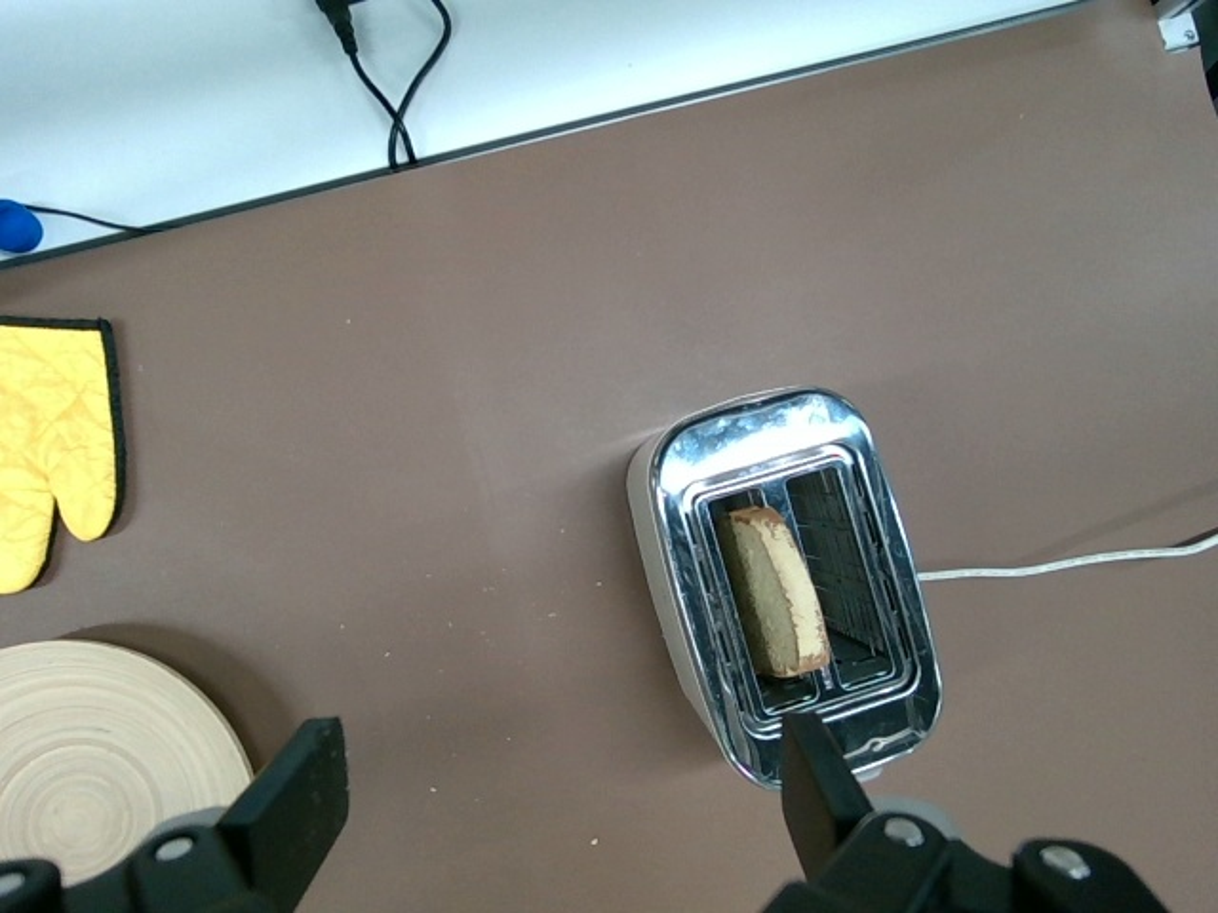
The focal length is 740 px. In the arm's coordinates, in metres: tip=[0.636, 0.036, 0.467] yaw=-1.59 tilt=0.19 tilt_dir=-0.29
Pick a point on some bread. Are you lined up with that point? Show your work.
Bread: pixel (777, 592)
Going straight down, the gripper lands at: (568, 564)
Offset right in the picture ≈ 0.121 m
Offset up in the picture ≈ -0.002 m
Picture right, in the arm's axes = (cos(yaw), sin(yaw)) = (cos(-1.59), sin(-1.59)) = (-0.019, -1.000)
Picture up, in the arm's axes = (-sin(yaw), cos(yaw)) = (1.000, -0.019)
Move = offset right * picture right + offset up * picture up = 0.121 * (-0.019, -1.000) + (-0.002) * (1.000, -0.019) = (-0.004, -0.121) m
Target = tip + move = (0.636, 0.036) + (-0.004, -0.121) = (0.632, -0.085) m
Distance to move = sqrt((-0.004)^2 + (-0.121)^2) = 0.121 m
Lined up (within 0.02 m)? 0.121 >= 0.02, so no
